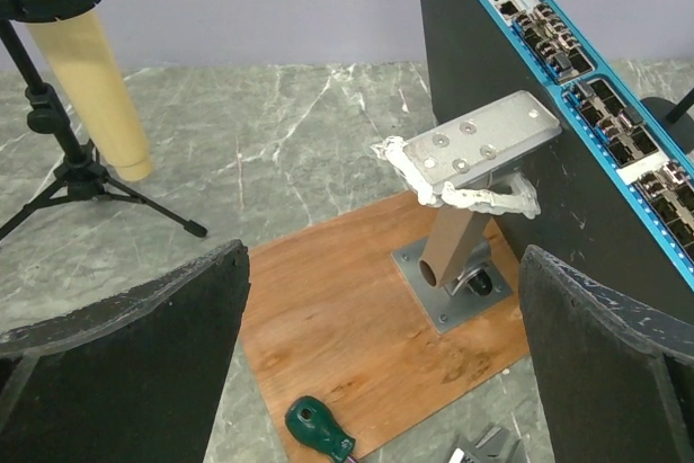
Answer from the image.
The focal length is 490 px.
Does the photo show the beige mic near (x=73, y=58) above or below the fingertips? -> above
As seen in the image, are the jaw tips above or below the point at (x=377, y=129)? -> below
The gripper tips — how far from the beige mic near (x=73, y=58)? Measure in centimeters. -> 23.3 cm
